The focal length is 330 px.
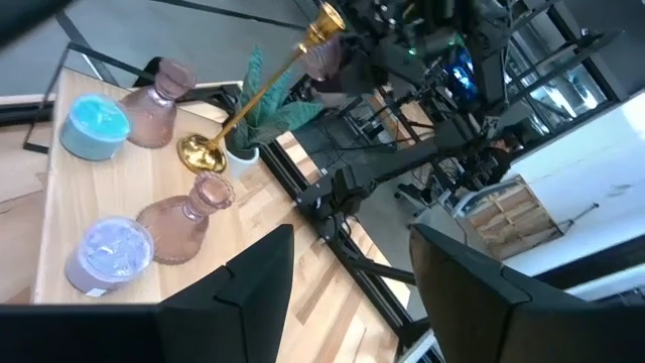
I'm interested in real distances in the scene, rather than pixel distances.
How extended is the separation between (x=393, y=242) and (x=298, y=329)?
254.9cm

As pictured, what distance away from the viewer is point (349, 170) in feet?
2.451

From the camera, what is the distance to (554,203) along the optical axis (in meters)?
4.385

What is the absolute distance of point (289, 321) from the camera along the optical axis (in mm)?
592

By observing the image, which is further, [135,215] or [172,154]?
[172,154]

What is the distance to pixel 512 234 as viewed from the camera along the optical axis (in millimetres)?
4931

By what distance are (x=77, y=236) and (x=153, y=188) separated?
0.099m

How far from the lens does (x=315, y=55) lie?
0.442m

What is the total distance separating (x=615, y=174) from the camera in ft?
13.101

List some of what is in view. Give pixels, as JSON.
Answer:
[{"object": "tall candlestick", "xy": [264, 90]}]

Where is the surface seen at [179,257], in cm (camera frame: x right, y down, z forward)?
(-14.8, 7.4, 33.3)

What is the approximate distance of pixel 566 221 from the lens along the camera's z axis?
4375 millimetres

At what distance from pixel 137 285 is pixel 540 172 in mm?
5106

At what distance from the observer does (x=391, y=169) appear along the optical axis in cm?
71.3

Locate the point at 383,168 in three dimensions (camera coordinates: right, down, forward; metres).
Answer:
(0.131, -0.036, 0.722)

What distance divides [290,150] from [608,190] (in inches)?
190.88

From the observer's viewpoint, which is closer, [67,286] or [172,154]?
[67,286]

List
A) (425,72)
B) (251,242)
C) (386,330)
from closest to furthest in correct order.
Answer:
(425,72)
(251,242)
(386,330)
